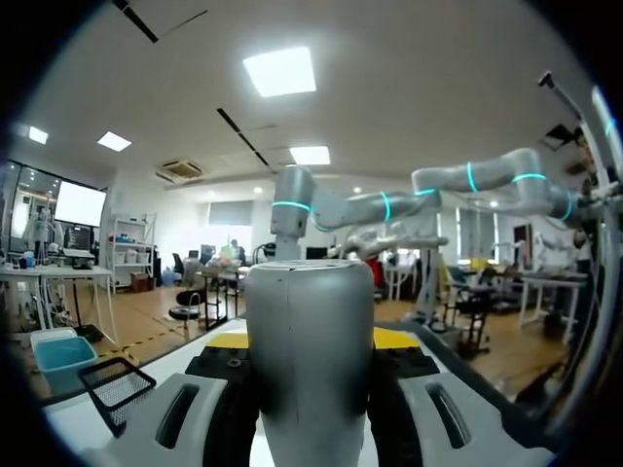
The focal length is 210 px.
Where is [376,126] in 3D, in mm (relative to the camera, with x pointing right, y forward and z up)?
(781, 2317, 1483)

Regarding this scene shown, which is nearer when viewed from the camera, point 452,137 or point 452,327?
point 452,327

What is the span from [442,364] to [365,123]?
2.634 m

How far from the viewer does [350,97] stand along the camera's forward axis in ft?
5.958

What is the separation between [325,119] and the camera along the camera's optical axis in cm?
225.7

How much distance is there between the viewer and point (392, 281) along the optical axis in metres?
4.330

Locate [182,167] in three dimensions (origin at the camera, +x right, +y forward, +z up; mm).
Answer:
(-2668, 3306, 1455)

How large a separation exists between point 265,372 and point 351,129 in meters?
2.875

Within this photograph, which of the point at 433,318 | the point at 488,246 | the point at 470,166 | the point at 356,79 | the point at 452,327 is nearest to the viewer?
the point at 470,166

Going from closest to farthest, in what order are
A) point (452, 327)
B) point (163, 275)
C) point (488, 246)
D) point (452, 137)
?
1. point (452, 327)
2. point (452, 137)
3. point (488, 246)
4. point (163, 275)

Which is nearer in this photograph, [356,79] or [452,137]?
[356,79]

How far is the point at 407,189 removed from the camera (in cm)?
409.1

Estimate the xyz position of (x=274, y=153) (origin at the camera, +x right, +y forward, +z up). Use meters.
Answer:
(-0.688, 3.183, 1.461)

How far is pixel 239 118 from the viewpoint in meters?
2.141

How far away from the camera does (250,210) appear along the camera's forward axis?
4.900 m

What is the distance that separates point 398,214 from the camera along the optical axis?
64.8cm

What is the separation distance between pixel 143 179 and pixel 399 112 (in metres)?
5.223

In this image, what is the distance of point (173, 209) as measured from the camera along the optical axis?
433.9 centimetres

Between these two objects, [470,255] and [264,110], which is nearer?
[264,110]

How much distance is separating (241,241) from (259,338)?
5074mm

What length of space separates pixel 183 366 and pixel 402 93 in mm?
2514

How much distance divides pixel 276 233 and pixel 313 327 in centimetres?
46.9

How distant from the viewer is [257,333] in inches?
2.71
